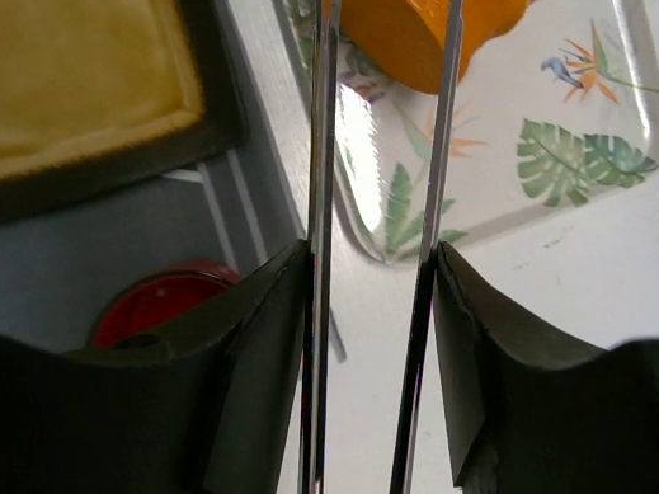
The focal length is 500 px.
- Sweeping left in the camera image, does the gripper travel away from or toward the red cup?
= toward
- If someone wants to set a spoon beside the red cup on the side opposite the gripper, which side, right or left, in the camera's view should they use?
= left
